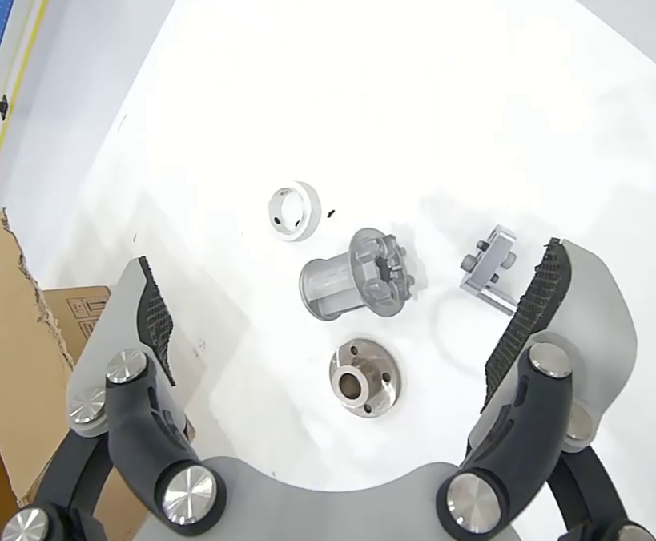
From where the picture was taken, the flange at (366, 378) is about 27.5 cm away.
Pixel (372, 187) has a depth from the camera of 28.1 cm.
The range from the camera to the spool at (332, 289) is 26.3 cm.
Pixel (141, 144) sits 45.2 cm from the camera.
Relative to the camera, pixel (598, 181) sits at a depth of 19.8 cm.
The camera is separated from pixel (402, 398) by 28.2 cm.
